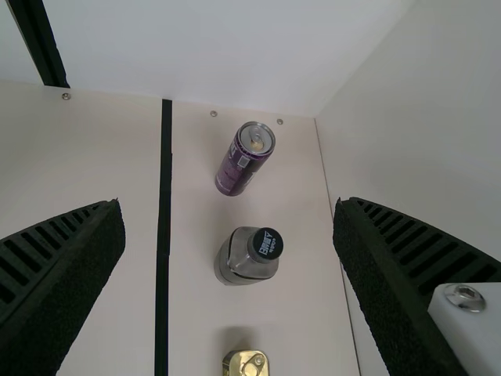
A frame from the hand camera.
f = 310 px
Width of the can at (253, 144) greater than 1 in? Return a boolean.
True
Estimate depth: the bottle at (246, 260). (Unit: inches) Digits only.
14.6
Give me the direct distance from the can at (253, 144) to the bottle at (246, 260). (Unit: inches) Digits only.
6.1
